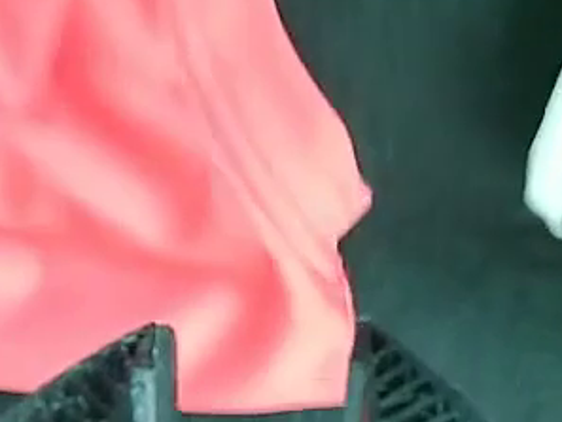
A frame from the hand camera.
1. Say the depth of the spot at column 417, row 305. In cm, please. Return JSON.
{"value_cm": 24.7}
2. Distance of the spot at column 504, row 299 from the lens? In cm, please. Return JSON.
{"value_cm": 24.9}
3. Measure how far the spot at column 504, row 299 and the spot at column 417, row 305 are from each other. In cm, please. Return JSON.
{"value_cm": 2.4}
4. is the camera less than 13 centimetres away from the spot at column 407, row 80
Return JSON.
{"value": false}
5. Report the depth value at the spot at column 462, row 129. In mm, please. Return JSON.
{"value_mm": 234}
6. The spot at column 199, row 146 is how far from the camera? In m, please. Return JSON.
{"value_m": 0.223}
